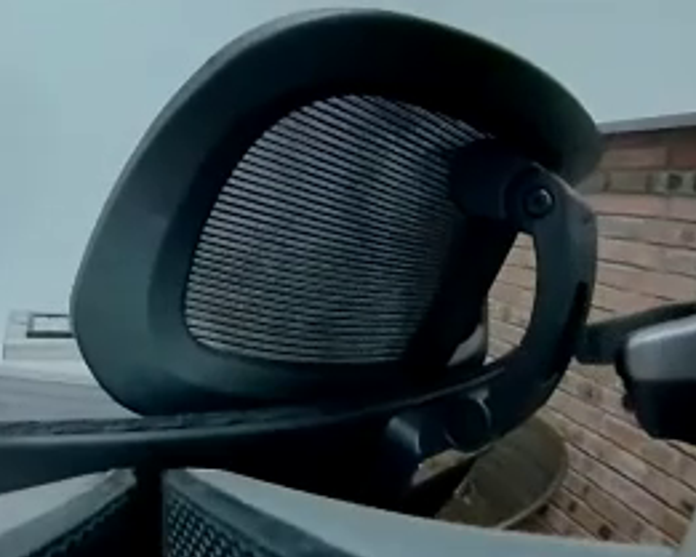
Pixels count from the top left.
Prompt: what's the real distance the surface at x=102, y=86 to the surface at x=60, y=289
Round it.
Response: They're about 72 cm apart.

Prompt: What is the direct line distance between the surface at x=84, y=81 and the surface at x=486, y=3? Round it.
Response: It comes to 136 cm.

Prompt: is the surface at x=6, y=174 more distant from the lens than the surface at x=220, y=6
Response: no

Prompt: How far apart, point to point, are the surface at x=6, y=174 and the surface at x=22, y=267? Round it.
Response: Best guess: 33 cm.

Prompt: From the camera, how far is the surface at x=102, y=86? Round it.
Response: Estimated at 107 cm.

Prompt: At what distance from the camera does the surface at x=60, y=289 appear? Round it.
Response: The camera is 111 cm from the surface at x=60, y=289.

